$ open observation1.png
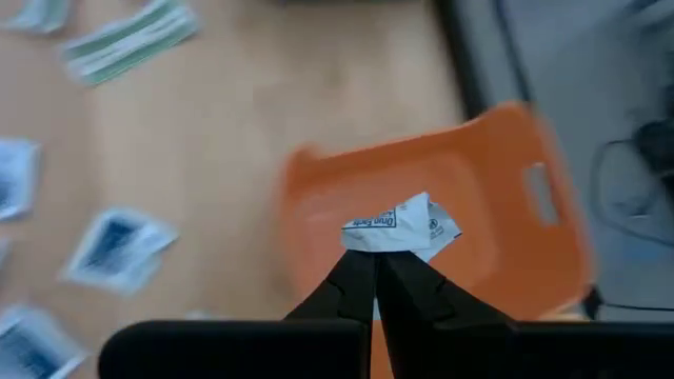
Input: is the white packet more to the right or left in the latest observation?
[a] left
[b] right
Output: a
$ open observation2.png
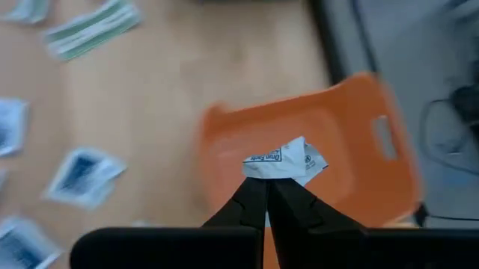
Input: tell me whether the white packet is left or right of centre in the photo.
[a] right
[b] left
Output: b
